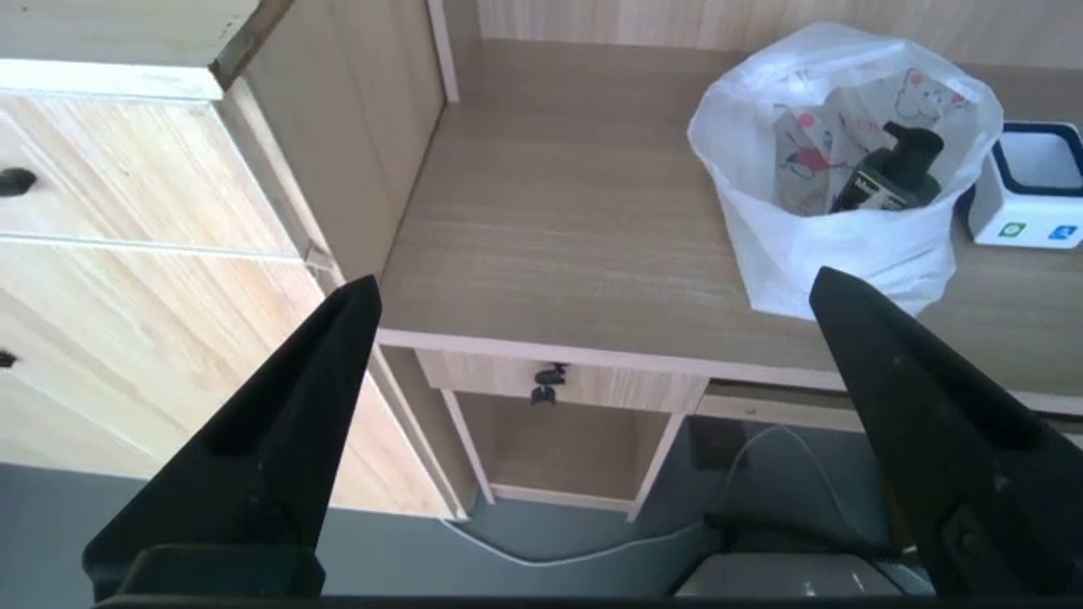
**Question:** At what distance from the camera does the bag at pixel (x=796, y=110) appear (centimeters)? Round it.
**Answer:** About 63 cm from the camera.

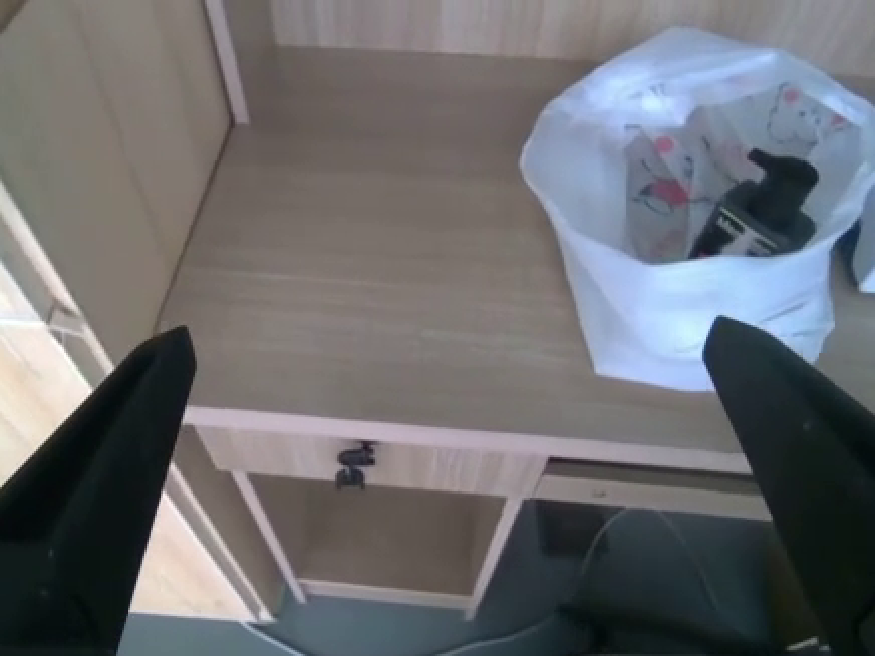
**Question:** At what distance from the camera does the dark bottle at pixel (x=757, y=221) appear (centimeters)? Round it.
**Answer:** About 45 cm from the camera.

